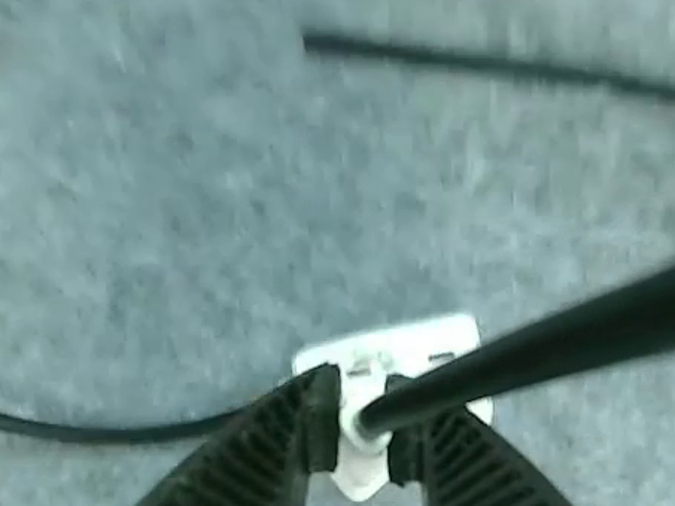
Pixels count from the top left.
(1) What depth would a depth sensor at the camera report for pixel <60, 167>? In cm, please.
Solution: 20.7 cm.
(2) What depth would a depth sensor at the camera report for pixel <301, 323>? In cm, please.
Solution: 19.2 cm.
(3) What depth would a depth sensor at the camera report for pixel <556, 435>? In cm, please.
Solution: 17.7 cm.
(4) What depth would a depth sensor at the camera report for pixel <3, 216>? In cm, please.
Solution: 21.1 cm.
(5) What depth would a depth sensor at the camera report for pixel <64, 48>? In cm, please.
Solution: 20.7 cm.
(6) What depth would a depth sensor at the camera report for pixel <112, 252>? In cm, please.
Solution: 20.4 cm.
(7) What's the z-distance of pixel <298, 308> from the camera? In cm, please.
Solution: 19.3 cm.
